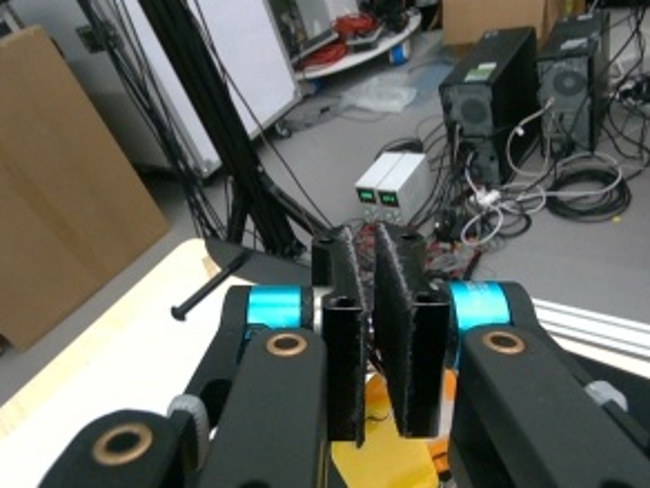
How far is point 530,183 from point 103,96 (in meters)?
1.803

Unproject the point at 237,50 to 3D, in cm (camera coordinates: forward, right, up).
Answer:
(221.4, -40.5, 88.8)

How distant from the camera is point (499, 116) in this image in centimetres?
148.4

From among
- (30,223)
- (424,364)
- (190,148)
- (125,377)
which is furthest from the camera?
(190,148)

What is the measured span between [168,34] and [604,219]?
4.068ft

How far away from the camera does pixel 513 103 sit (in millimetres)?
1532

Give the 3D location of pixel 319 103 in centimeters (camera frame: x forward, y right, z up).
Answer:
(269.8, -3.3, 77.9)

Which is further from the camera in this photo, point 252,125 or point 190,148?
point 252,125

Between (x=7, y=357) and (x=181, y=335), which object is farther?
(x=7, y=357)

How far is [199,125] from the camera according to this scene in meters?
2.030

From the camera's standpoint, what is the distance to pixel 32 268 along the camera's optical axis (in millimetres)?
1686

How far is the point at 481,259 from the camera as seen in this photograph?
137.7 cm

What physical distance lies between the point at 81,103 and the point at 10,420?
148.1 centimetres

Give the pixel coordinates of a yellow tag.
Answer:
(392, 455)

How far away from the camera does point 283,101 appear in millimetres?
2515

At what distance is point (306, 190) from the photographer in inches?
79.45

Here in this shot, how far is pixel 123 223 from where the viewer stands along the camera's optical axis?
192.0 cm

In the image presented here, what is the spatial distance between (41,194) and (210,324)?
147.3 centimetres
